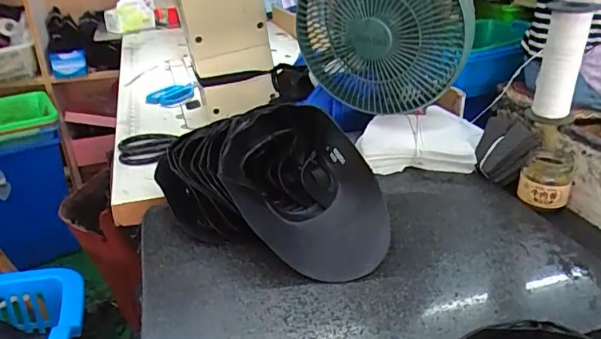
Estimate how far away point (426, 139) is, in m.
0.676
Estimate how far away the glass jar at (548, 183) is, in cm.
62.1
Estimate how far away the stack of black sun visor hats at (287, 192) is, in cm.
56.0
